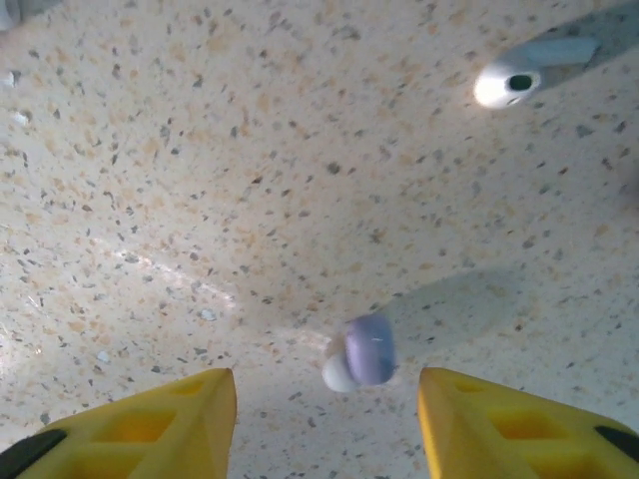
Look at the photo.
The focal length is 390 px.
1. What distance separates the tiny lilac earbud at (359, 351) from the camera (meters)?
0.117 m
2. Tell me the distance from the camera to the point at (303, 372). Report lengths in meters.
0.131 m
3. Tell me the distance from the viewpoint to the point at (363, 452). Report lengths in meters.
0.136 m
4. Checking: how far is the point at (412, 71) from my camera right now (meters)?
0.108 m
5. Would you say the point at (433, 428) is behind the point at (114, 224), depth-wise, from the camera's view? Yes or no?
no
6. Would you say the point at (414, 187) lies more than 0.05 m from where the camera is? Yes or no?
yes
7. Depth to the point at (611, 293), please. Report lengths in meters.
0.119 m
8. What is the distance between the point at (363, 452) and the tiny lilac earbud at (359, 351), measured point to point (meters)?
0.046 m
